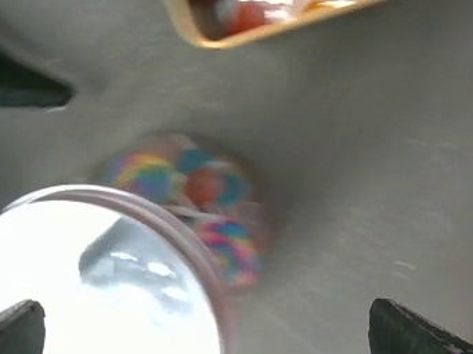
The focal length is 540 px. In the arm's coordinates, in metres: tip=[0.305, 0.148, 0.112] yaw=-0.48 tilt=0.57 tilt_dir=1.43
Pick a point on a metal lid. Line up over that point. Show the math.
Metal lid: pixel (126, 284)
Spot straight below the gripper: (206, 313)
Gap right in the image ≈ -0.022 m
Gap up in the image ≈ 0.008 m
Image right, in the arm's axes = (cos(yaw), sin(yaw)) = (cos(-0.48), sin(-0.48)) = (0.887, -0.462)
Image up, in the arm's axes = (-sin(yaw), cos(yaw)) = (0.462, 0.887)
Move = gap right × image right + gap up × image up = -0.022 × (0.887, -0.462) + 0.008 × (0.462, 0.887) = (-0.016, 0.017) m
Target = tip + move = (0.305, 0.148) + (-0.016, 0.017) = (0.289, 0.165) m
Distance to move = √((-0.016)² + 0.017²) = 0.023 m
Lined up before the move (within 0.02 m)? 0.023 ≥ 0.02, so no
